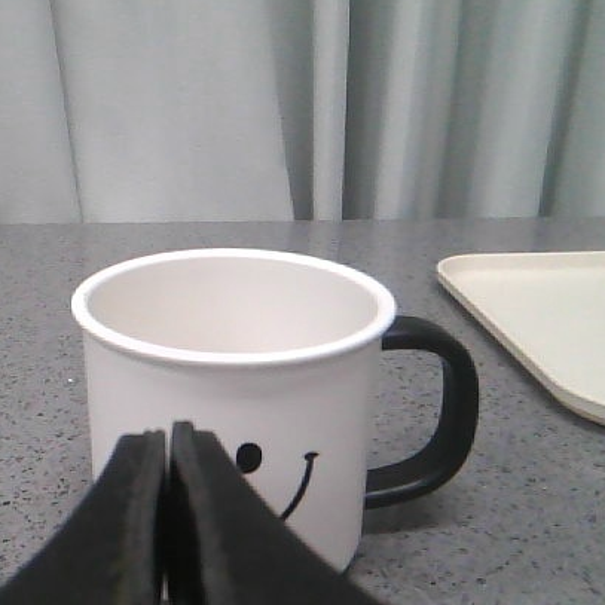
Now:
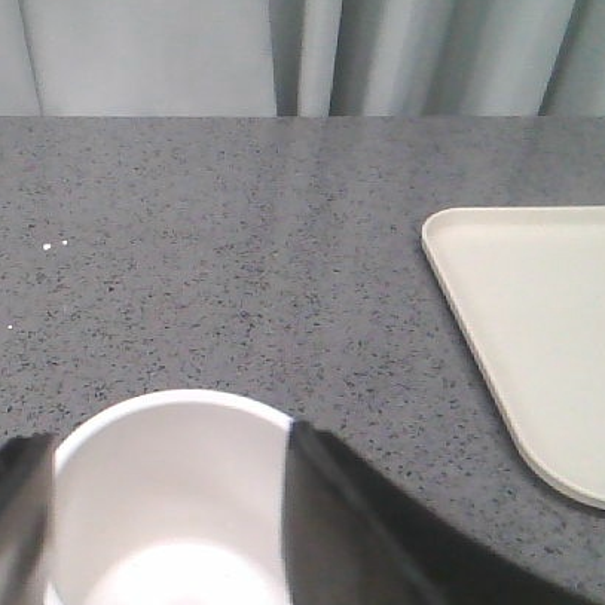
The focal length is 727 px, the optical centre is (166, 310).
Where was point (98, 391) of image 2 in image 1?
hidden
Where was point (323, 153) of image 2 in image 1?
[339, 237]
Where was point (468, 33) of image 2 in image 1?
[462, 151]
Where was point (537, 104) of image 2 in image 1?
[536, 208]
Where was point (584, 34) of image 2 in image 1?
[569, 148]
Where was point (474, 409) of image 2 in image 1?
[506, 377]
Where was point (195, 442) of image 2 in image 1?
[223, 304]
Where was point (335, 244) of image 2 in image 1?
hidden
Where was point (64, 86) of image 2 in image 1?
[103, 198]
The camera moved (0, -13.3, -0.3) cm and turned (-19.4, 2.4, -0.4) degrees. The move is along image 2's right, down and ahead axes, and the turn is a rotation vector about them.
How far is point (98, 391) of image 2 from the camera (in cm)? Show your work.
Same point in image 1: hidden, so can't triangulate
Estimated depth ~ 35.6 cm
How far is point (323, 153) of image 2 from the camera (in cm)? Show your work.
Same point in image 1: (339, 237)
Lens distortion: small
Without the rotation = (339, 237) rotated by (19.4, -2.4, 0.4) degrees = (324, -28)
Shift in y = -28 - 153 = -181 px
Pixels from centre = -28 - 310 = -338 px
Depth = (focal length * move down - pixels from centre * move ahead) / shift = (727 * (-13.3) - (-338) * (-0.3)) / (-181) = (-9669.1 - 101.4) / (-181) = -9770.5 / (-181) = 54.0 cm
